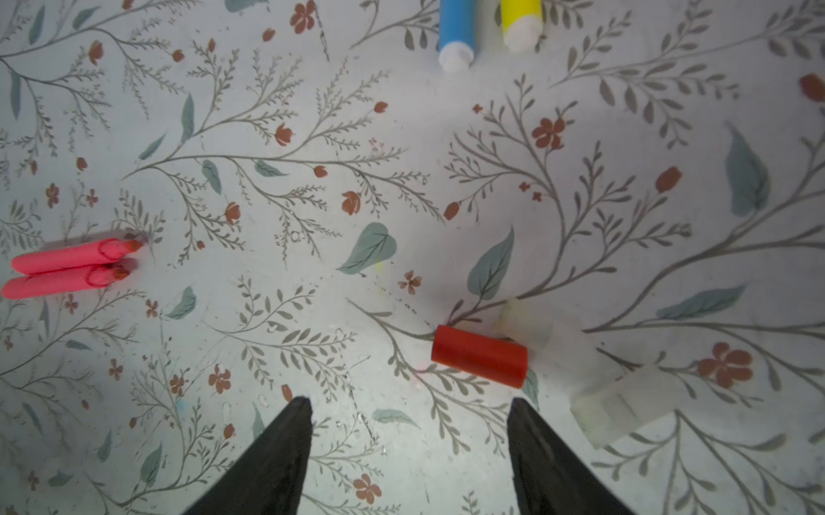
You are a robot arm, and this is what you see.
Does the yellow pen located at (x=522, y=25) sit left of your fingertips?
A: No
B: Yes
A
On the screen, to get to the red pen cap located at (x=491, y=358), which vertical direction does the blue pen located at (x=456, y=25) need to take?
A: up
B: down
B
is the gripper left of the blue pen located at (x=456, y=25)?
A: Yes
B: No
A
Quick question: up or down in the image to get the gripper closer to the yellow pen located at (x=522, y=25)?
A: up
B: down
A
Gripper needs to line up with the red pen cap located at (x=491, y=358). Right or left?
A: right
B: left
A
